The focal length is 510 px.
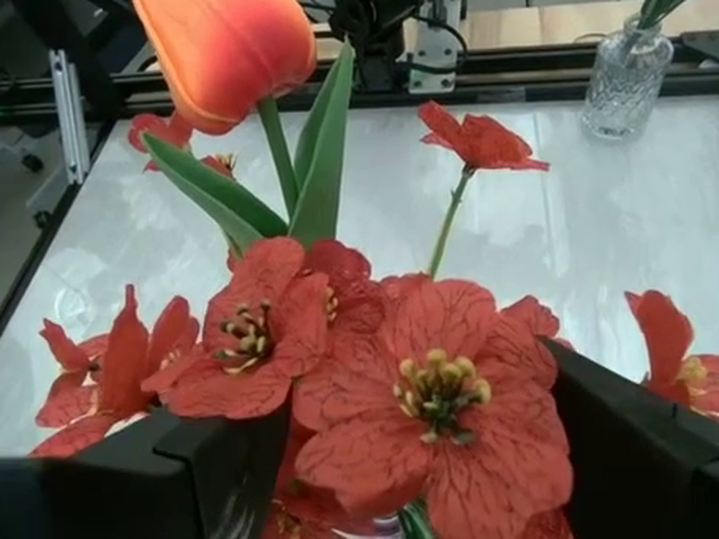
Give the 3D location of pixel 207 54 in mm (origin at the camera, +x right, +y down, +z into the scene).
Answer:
(-32, -45, 108)

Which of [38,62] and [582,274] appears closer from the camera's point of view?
[582,274]

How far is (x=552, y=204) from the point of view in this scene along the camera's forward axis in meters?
0.49

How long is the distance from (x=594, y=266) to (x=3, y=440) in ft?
1.78

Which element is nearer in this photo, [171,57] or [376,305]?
[376,305]

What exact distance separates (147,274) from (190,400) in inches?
19.39

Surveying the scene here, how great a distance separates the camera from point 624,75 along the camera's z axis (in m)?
0.46

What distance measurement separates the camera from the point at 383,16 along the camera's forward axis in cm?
50.3

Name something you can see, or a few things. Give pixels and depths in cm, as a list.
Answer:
- orange tulip (225,51): 10.8 cm

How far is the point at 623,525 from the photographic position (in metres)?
0.07

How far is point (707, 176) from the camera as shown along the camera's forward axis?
18.66 inches

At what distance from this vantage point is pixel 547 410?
2.82 inches

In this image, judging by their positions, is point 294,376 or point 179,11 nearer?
point 294,376

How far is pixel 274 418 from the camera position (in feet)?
0.27

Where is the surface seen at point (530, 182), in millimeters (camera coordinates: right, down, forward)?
(169, -86, 506)

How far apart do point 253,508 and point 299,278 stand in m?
0.04

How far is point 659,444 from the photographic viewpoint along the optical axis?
0.217 ft
